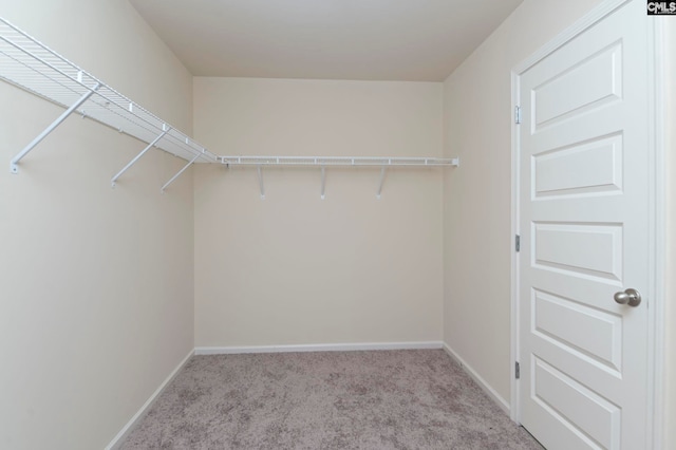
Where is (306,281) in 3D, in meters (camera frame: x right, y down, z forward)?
(-0.29, 0.53, 2.97)

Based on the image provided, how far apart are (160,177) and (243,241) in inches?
36.7

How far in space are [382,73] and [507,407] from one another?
269 centimetres

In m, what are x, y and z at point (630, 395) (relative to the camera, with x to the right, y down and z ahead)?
(1.15, 0.67, 1.25)

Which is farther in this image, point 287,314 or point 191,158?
point 287,314

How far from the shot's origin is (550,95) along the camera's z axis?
1.66m

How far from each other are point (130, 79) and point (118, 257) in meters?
1.03

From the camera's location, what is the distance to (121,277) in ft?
5.87

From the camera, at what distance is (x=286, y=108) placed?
2.91m

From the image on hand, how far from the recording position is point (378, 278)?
301 centimetres

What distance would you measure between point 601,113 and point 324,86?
2.16 metres

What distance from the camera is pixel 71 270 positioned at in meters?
1.42

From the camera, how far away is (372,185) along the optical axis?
9.77 ft

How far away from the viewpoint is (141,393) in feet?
6.48

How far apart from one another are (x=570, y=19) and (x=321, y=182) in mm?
1954

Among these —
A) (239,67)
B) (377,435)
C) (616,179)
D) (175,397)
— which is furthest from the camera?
(239,67)

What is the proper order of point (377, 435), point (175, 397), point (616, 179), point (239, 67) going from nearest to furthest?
point (616, 179) → point (377, 435) → point (175, 397) → point (239, 67)

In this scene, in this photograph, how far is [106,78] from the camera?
1641 mm

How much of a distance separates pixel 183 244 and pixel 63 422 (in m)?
1.44

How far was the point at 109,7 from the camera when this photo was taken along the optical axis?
1683 mm

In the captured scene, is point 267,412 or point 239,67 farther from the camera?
point 239,67

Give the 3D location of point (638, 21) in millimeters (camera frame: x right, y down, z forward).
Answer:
(1138, -770, 1202)

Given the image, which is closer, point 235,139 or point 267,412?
point 267,412
